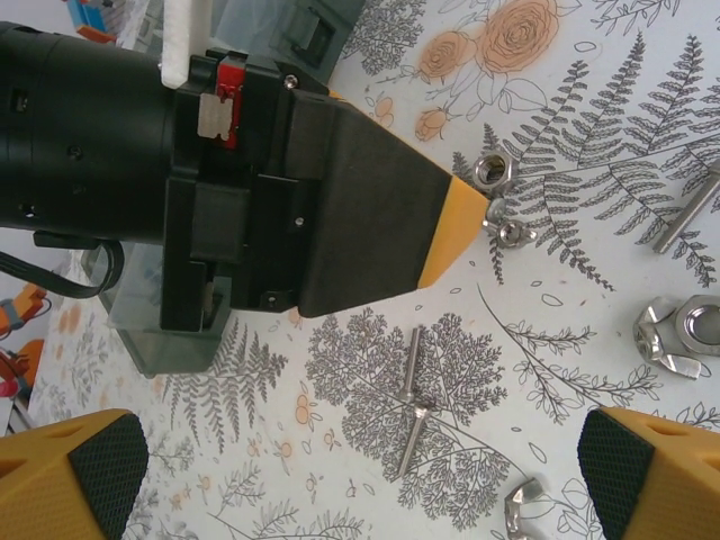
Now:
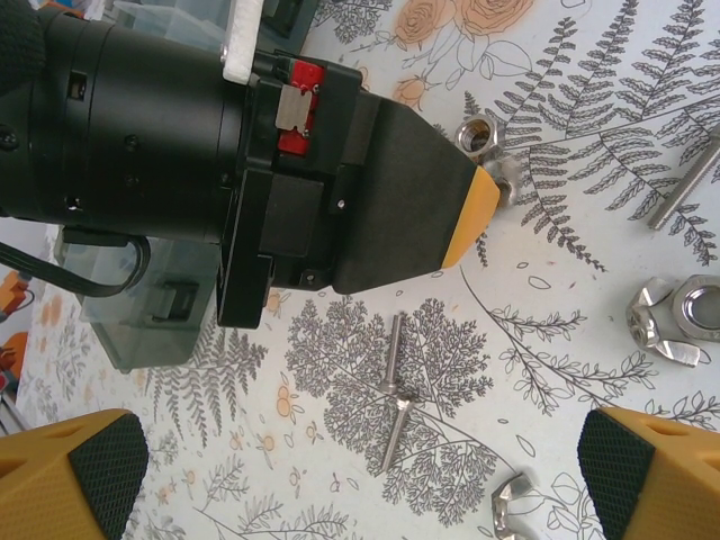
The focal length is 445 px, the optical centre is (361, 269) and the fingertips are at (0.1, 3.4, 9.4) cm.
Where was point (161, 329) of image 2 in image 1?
[183, 337]
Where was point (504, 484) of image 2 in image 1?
[516, 489]
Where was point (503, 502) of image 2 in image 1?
[516, 505]
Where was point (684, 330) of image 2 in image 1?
[686, 345]
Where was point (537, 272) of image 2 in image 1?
[550, 290]
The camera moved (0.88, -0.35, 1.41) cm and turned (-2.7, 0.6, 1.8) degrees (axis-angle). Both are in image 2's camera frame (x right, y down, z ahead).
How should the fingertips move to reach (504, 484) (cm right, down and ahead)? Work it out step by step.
In image 1: (516, 489)
Lens distortion: small
Without the rotation = (516, 489) rotated by (2.7, -0.6, -1.8) degrees = (514, 458)
Disparity in y = 458 - 484 = -26 px
Pixels from centre = 458 - 269 = 189 px
Depth = (focal length × move down - pixels from centre × move ahead) / disparity = (445 × (-0.35) - 189 × 1.41) / (-26) = (-155.75 - 266.49) / (-26) = -422.24 / (-26) = 16.2 cm
Right of the camera = (x - centre x) × depth / focal length = (504 - 361) × 16.2 / 445 = 5.2 cm
Down from the camera = (y - centre y) × depth / focal length = (484 - 269) × 16.2 / 445 = 7.8 cm
Offset = (right, down, depth) - fingertips = (5.2, 7.8, 16.2) - (0.1, 3.4, 9.4) = (5.1, 4.4, 6.8) cm
Between the fingers? no
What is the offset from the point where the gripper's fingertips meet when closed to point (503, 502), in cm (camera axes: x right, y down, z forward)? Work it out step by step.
In image 1: (516, 505)
Lens distortion: small
Without the rotation = (516, 505) rotated by (2.7, -0.6, -1.8) degrees = (514, 473)
Disparity in y = 473 - 502 = -29 px
Pixels from centre = 473 - 269 = 204 px
Depth = (focal length × move down - pixels from centre × move ahead) / disparity = (445 × (-0.35) - 204 × 1.41) / (-29) = (-155.75 - 287.64) / (-29) = -443.39 / (-29) = 15.3 cm
Right of the camera = (x - centre x) × depth / focal length = (503 - 361) × 15.3 / 445 = 4.9 cm
Down from the camera = (y - centre y) × depth / focal length = (502 - 269) × 15.3 / 445 = 8.0 cm
Offset = (right, down, depth) - fingertips = (4.9, 8.0, 15.3) - (0.1, 3.4, 9.4) = (4.8, 4.6, 5.9) cm
Between the fingers? no
